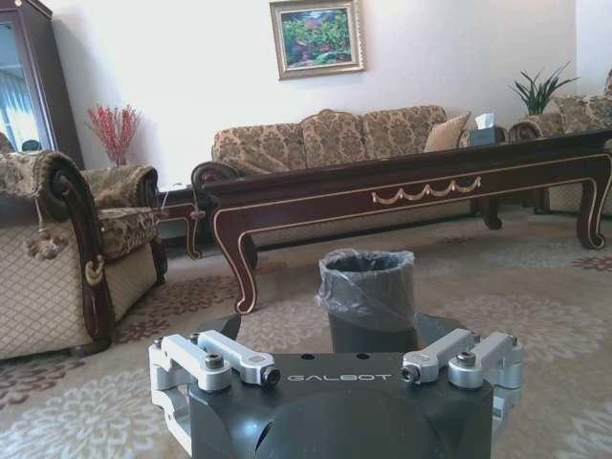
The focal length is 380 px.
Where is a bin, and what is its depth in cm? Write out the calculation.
Position in the image: (367, 298)
Endpoints: (316, 300), (414, 300)
Apparent size = 414 − 316 = 98 px
Actual size ≈ 22.8 cm
Distance from the camera = focal length × actual size / apparent size = 380 × 22.8 / 98 = 88.4 cm
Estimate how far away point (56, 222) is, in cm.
113.4
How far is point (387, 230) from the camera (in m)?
2.76
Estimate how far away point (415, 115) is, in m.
3.27
